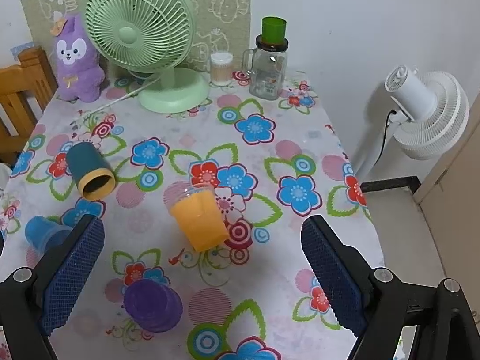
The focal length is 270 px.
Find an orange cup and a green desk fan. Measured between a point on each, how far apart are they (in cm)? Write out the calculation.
Orange cup: pixel (195, 211), depth ≈ 36.6 cm
Green desk fan: pixel (138, 16), depth ≈ 40.1 cm
Offset in the image plane ≈ 31.5 cm
Depth offset = 40.1 − 36.6 = 3.5 cm
Total distance = √(offset in the image plane² + depth offset²) = √(31.5² + 3.5²) = 31.7 cm
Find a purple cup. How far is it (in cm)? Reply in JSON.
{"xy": [151, 303], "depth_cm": 26.1}
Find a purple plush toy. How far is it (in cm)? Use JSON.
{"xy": [80, 76], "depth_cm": 60.9}
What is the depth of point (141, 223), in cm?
42.1
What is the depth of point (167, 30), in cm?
42.0
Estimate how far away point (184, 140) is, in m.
0.549
